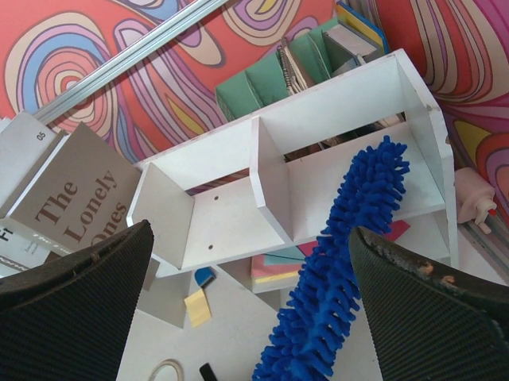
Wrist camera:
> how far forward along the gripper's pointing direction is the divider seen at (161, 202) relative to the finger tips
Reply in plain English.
21.9 centimeters or so.
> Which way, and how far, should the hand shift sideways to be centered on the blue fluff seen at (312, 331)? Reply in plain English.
Looks like 5.6 centimeters right.
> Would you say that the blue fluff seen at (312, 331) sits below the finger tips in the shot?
Yes.
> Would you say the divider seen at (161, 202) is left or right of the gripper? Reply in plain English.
From what I can see, left.
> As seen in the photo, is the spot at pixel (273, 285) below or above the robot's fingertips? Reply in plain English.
The spot at pixel (273, 285) appears below the robot's fingertips in the photo.
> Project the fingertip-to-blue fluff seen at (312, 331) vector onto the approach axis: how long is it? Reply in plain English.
Roughly 0.7 centimeters ahead of the tips.
